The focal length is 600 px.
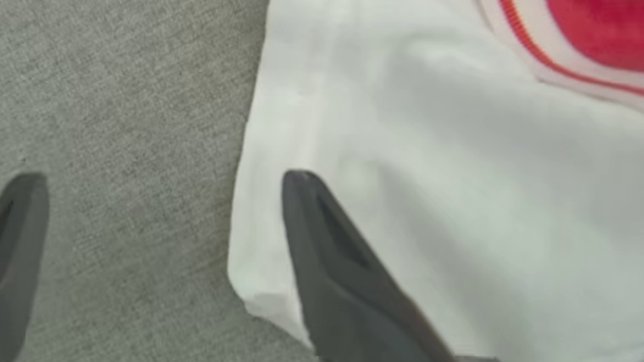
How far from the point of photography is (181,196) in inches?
6.38

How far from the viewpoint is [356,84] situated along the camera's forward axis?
0.16 m

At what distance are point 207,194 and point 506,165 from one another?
7.3cm

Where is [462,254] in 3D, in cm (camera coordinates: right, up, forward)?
(3.3, -1.7, 16.2)

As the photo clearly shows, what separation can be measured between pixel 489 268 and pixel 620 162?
3.6 cm

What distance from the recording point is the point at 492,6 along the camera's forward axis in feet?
0.54

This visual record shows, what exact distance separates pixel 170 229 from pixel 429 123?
2.84 inches

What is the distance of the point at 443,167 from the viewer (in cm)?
16.1

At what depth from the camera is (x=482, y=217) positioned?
159mm

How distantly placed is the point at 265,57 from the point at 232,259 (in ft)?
0.18

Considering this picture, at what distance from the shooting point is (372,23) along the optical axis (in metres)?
0.16

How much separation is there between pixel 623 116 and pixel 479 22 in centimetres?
3.8

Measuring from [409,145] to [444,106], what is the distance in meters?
0.01

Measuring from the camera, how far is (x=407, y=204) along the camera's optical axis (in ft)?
0.54

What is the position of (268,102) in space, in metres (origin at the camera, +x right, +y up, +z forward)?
(-0.014, 0.021, 0.162)

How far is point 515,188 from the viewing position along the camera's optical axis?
0.16m

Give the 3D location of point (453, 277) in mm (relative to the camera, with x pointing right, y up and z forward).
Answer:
(31, -24, 167)

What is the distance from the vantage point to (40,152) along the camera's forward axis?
0.15m
